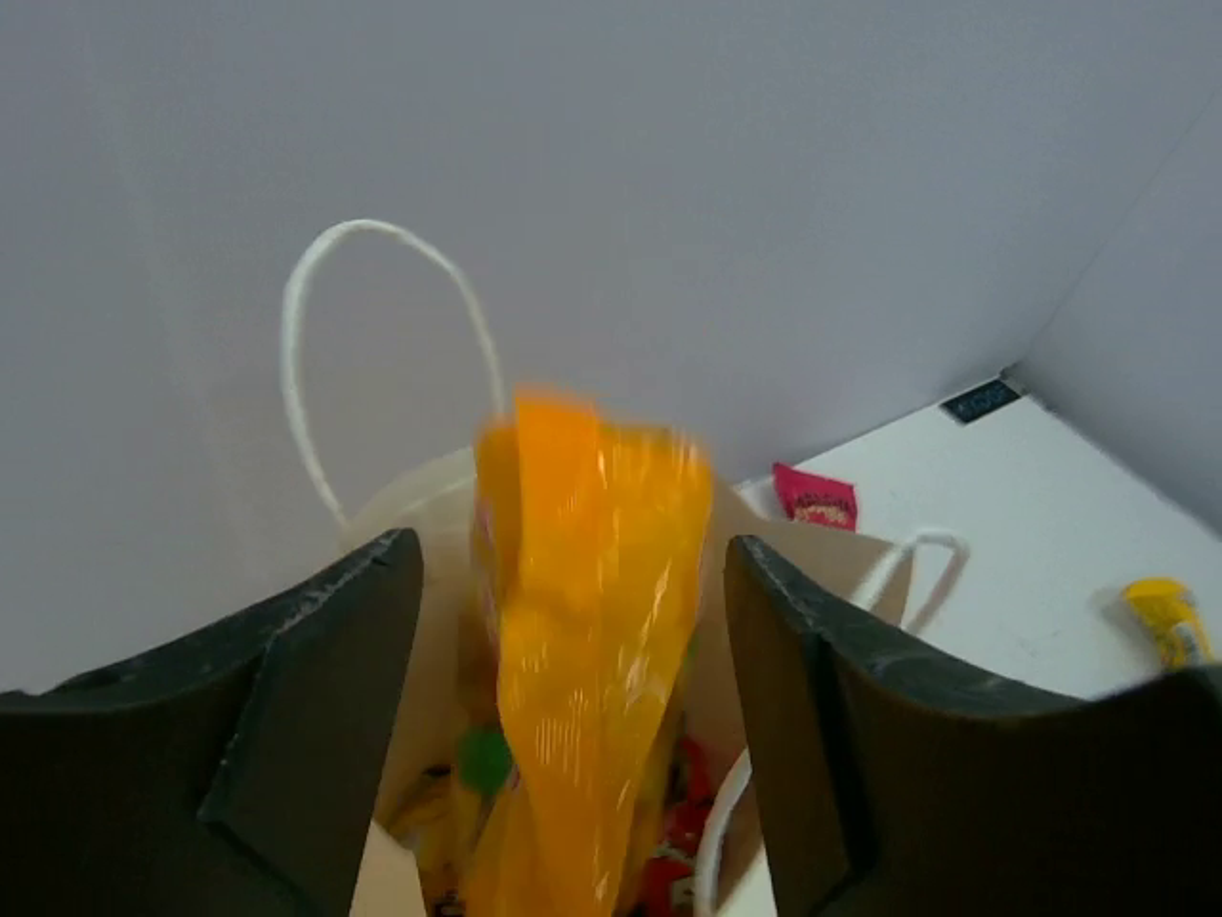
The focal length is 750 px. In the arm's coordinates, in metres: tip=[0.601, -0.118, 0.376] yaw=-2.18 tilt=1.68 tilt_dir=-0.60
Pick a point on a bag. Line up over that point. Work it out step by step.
Bag: pixel (808, 545)
Spot straight below the gripper: below the image
Gap right in the image ≈ 0.095 m
Gap up in the image ≈ 0.084 m
Image right, in the arm's axes = (cos(yaw), sin(yaw)) = (cos(-2.18), sin(-2.18)) = (-0.572, -0.820)
Image up, in the arm's axes = (-sin(yaw), cos(yaw)) = (0.820, -0.572)
Move = gap right × image right + gap up × image up = 0.095 × (-0.572, -0.820) + 0.084 × (0.820, -0.572) = (0.015, -0.126) m
Goal = tip + move = (0.601, -0.118) + (0.015, -0.126) = (0.616, -0.244) m
Distance to move = √(0.015² + (-0.126)²) = 0.127 m
Lined up already (within 0.02 m)? 0.127 ≥ 0.02, so no
